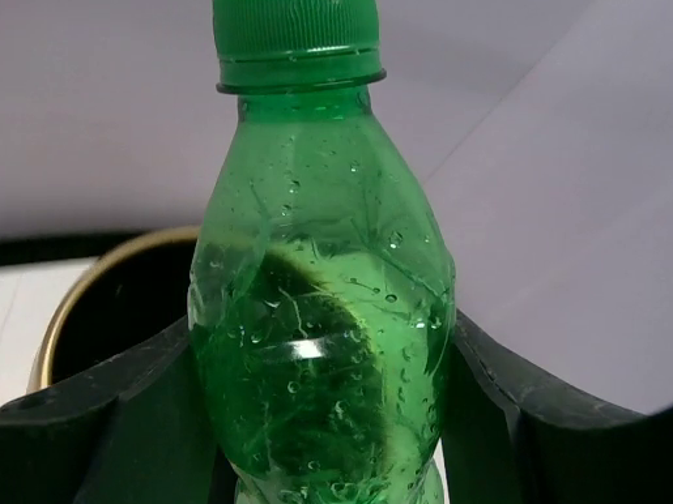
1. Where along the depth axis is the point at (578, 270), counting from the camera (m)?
Somewhere near 0.710m.
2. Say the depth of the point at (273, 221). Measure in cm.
Roughly 9.8cm.
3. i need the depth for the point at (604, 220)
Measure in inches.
About 26.7in from the camera.
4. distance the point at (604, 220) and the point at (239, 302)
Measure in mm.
Roughly 693mm.
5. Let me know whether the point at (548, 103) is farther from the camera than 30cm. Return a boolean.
True
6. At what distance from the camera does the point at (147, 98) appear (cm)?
Maybe 49.1cm.
